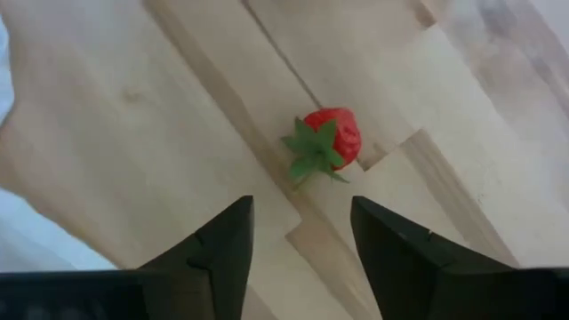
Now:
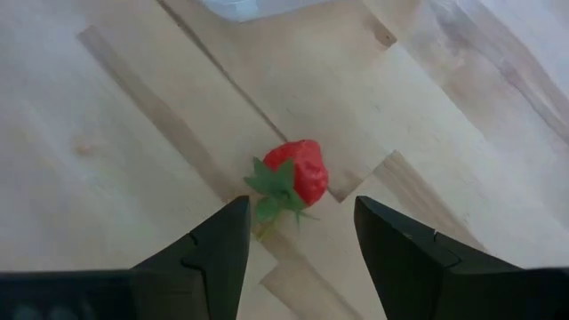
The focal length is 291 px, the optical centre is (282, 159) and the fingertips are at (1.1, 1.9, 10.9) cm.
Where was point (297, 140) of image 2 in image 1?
[333, 106]
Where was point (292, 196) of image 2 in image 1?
[328, 156]
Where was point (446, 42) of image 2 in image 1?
[483, 28]
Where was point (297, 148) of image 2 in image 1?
[335, 113]
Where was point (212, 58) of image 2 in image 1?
[261, 24]
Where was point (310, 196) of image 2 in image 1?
[345, 158]
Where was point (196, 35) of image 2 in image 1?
out of view
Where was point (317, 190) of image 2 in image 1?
[351, 153]
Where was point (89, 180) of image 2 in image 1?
[134, 126]
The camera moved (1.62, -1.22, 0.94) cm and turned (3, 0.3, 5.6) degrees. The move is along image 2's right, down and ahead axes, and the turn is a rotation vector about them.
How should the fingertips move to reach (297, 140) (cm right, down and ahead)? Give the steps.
Match in image 1: (333, 106)
Lens distortion: small
With the camera's turn undone = (333, 106) rotated by (-3, -0.3, -5.6) degrees = (326, 117)
Shift in x = 326 - 297 = 29 px
Pixels from centre = 326 - 282 = 44 px
Depth = (focal length * move right - pixels from centre * move ahead) / shift = (291 * 1.62 - 44 * 0.94) / 29 = (471.42 - 41.36) / 29 = 430.06 / 29 = 14.8 cm
Right of the camera = (x - centre x) * depth / focal length = (297 - 282) * 14.8 / 291 = 0.8 cm
Down from the camera = (y - centre y) * depth / focal length = (140 - 159) * 14.8 / 291 = -1.0 cm
From the fingertips = (right, down, depth) - fingertips = (0.8, -1.0, 14.8) - (1.1, 1.9, 10.9) = (-0.3, -2.9, 3.9) cm
Between the fingers? no
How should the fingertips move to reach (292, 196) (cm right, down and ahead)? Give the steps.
Match in image 1: (328, 156)
Lens distortion: small
With the camera's turn undone = (328, 156) rotated by (-3, -0.3, -5.6) degrees = (327, 167)
Shift in x = 327 - 292 = 35 px
Pixels from centre = 327 - 282 = 45 px
Depth = (focal length * move right - pixels from centre * move ahead) / shift = (291 * 1.62 - 45 * 0.94) / 35 = (471.42 - 42.3) / 35 = 429.12 / 35 = 12.3 cm
Right of the camera = (x - centre x) * depth / focal length = (292 - 282) * 12.3 / 291 = 0.4 cm
Down from the camera = (y - centre y) * depth / focal length = (196 - 159) * 12.3 / 291 = 1.6 cm
From the fingertips = (right, down, depth) - fingertips = (0.4, 1.6, 12.3) - (1.1, 1.9, 10.9) = (-0.7, -0.3, 1.4) cm
Between the fingers? maybe
